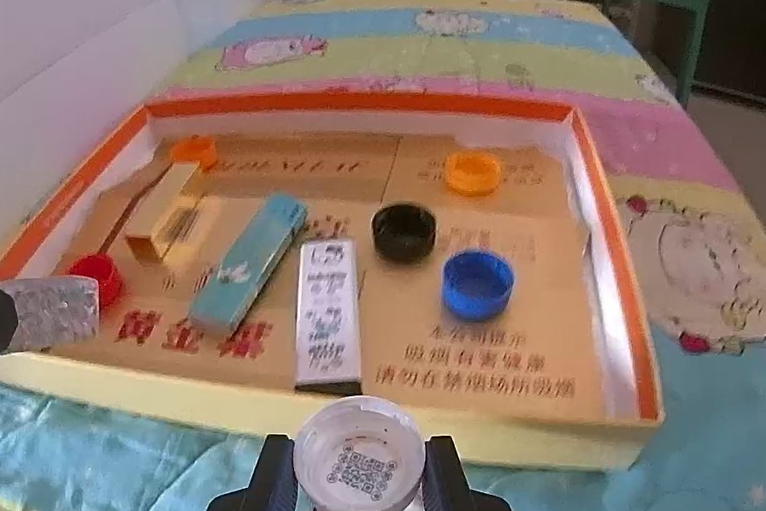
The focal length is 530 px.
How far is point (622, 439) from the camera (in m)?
0.15
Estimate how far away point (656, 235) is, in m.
0.26
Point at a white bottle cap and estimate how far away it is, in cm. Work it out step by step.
Pixel: (361, 452)
Edges: (310, 496), (413, 423)
Size in pixels = √((413 - 310)² + (496 - 423)²) = 126 px
Real size ≈ 2.9 cm
Depth = focal length · real size / size in pixels = 530 · 2.9 / 126 = 12.2 cm
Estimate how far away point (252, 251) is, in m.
0.24
